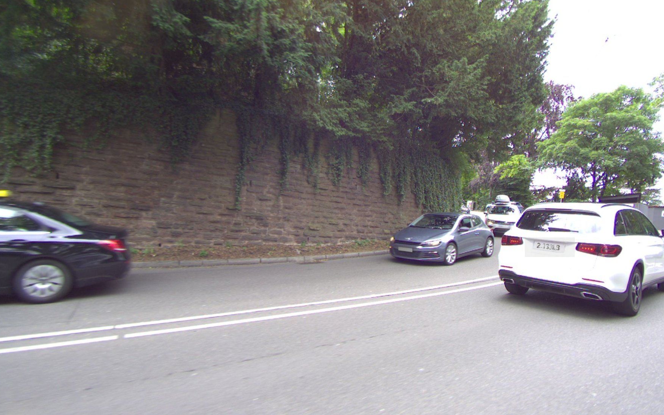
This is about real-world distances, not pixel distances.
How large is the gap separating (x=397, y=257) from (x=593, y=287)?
638 cm

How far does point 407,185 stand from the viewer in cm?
1513

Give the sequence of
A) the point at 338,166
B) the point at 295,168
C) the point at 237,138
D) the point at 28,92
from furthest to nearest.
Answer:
the point at 338,166, the point at 295,168, the point at 237,138, the point at 28,92

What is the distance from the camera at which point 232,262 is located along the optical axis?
9253mm

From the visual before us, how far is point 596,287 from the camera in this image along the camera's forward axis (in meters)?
4.86

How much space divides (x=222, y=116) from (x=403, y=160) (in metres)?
7.38

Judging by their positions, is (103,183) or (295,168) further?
(295,168)

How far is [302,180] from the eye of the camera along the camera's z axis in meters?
11.5

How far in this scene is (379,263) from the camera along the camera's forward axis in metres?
9.69

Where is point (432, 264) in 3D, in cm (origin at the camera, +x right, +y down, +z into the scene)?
(262, 144, 977)

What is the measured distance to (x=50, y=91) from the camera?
27.3 feet

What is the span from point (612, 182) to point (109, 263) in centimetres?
5108

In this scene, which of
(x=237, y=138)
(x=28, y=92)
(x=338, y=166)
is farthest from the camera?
(x=338, y=166)

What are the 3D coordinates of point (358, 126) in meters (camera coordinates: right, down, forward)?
(0.83, -2.43, 11.64)

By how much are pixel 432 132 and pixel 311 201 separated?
838 centimetres

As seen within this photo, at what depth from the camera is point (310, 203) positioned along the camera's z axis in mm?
11584

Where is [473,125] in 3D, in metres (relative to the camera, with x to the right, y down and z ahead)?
(5.55, -3.09, 14.59)

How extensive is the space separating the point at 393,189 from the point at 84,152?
32.5 feet

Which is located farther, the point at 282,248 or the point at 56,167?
the point at 282,248

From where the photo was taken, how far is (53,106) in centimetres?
833

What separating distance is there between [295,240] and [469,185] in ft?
158

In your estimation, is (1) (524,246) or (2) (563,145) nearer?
(1) (524,246)

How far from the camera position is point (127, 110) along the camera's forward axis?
29.6 ft
